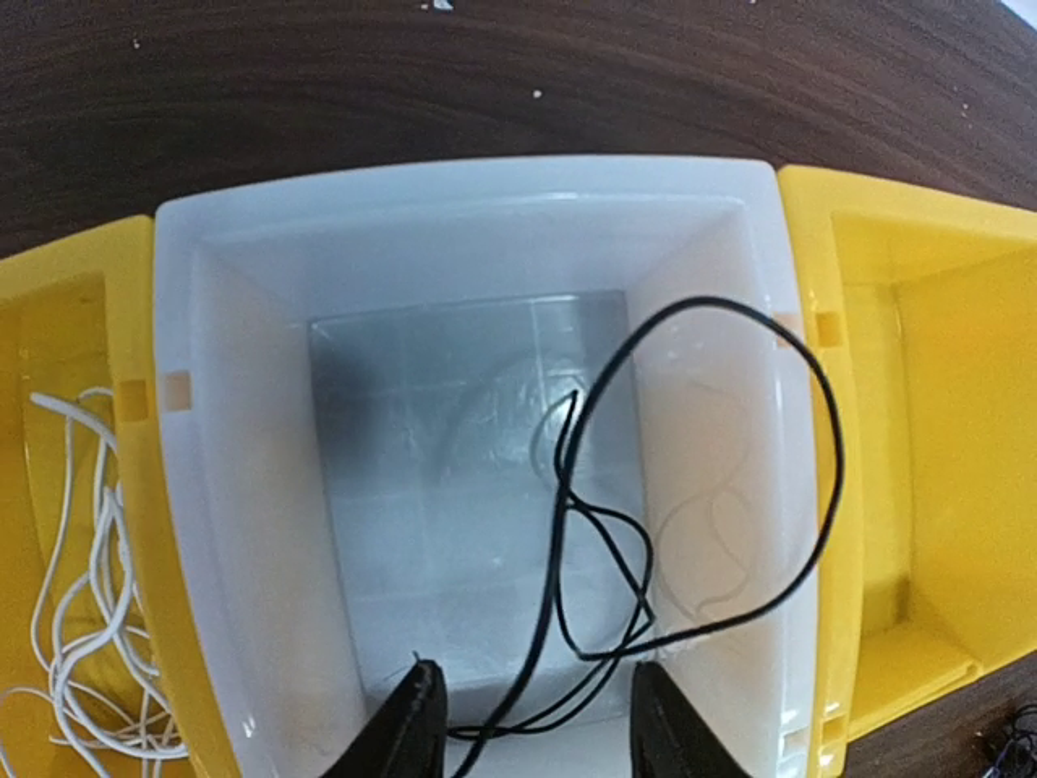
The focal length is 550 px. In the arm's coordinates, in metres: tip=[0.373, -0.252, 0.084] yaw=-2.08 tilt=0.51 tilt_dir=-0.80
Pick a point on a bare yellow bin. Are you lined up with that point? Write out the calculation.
Bare yellow bin: pixel (956, 623)
Going straight down, the gripper lands at: (501, 589)
Gap right in the picture ≈ 0.173 m
Gap up in the picture ≈ -0.027 m
Picture right, in the arm's axes = (cos(yaw), sin(yaw)) = (cos(-2.08), sin(-2.08)) = (-0.487, -0.873)
Picture up, in the arm's axes = (-sin(yaw), cos(yaw)) = (0.873, -0.487)
Move = gap right × picture right + gap up × picture up = 0.173 × (-0.487, -0.873) + (-0.027) × (0.873, -0.487) = (-0.108, -0.138) m
New position = tip + move = (0.373, -0.252) + (-0.108, -0.138) = (0.265, -0.390) m
Distance to move = √((-0.108)² + (-0.138)²) = 0.175 m
Lined up (within 0.02 m)? 0.175 ≥ 0.02, so no
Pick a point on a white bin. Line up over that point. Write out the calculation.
White bin: pixel (409, 266)
Going straight down, the gripper lands at: (501, 589)
Gap right in the picture ≈ -0.027 m
Gap up in the picture ≈ 0.085 m
Picture right, in the arm's axes = (cos(yaw), sin(yaw)) = (cos(-2.08), sin(-2.08)) = (-0.487, -0.873)
Picture up, in the arm's axes = (-sin(yaw), cos(yaw)) = (0.873, -0.487)
Move = gap right × picture right + gap up × picture up = -0.027 × (-0.487, -0.873) + 0.085 × (0.873, -0.487) = (0.087, -0.018) m
New position = tip + move = (0.373, -0.252) + (0.087, -0.018) = (0.460, -0.270) m
Distance to move = √(0.087² + (-0.018)²) = 0.089 m
Lined up to begin with (within 0.02 m)? 0.089 ≥ 0.02, so no
